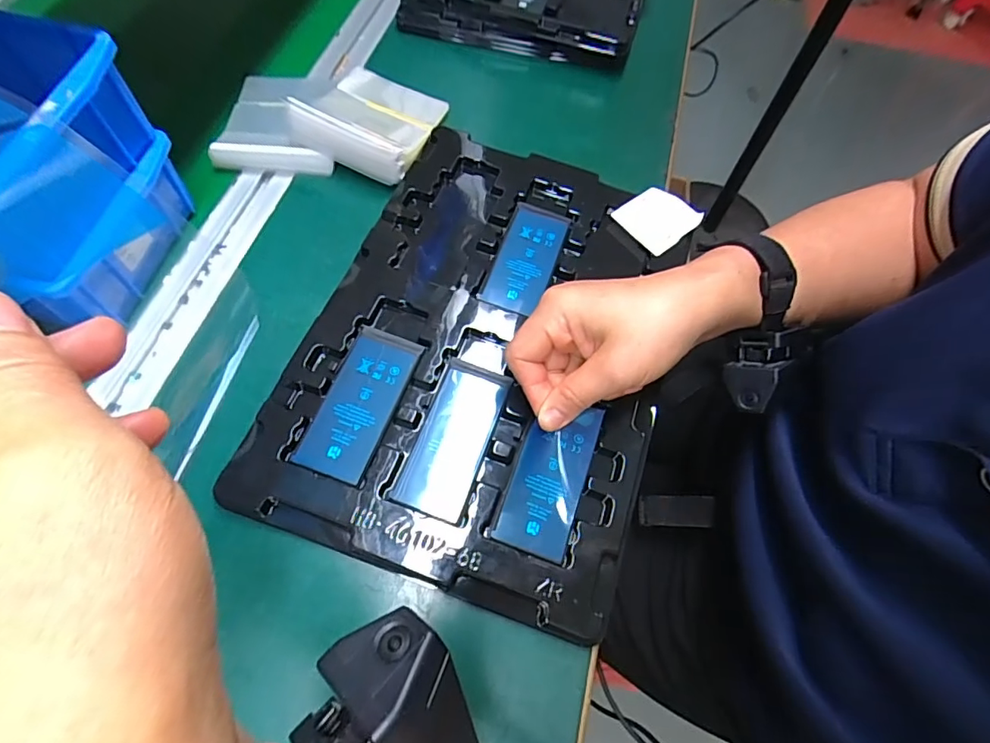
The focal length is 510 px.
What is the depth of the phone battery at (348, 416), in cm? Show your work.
Edge pixels: (392, 334), (322, 473)
Real size ≈ 9.6 cm
Apparent size = √((392 − 322)² + (473 − 334)²) = 156 px
Depth = focal length × real size ÷ apparent size = 510 × 9.6 ÷ 156 = 31.4 cm
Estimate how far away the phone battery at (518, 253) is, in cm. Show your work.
Edge pixels: (546, 212), (505, 310)
Real size ≈ 7.9 cm
Apparent size = √((546 − 505)² + (310 − 212)²) = 106 px
Depth = focal length × real size ÷ apparent size = 510 × 7.9 ÷ 106 = 38.0 cm
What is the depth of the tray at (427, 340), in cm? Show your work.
Edge pixels: (560, 161), (401, 574)
Real size ≈ 30.0 cm
Apparent size = √((560 − 401)² + (574 − 161)²) = 443 px
Depth = focal length × real size ÷ apparent size = 510 × 30.0 ÷ 443 = 34.5 cm
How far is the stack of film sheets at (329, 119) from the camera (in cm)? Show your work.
Edge pixels: (233, 107), (437, 125)
Real size ≈ 16.9 cm
Apparent size = √((437 − 233)² + (125 − 107)²) = 205 px
Depth = focal length × real size ÷ apparent size = 510 × 16.9 ÷ 205 = 42.0 cm
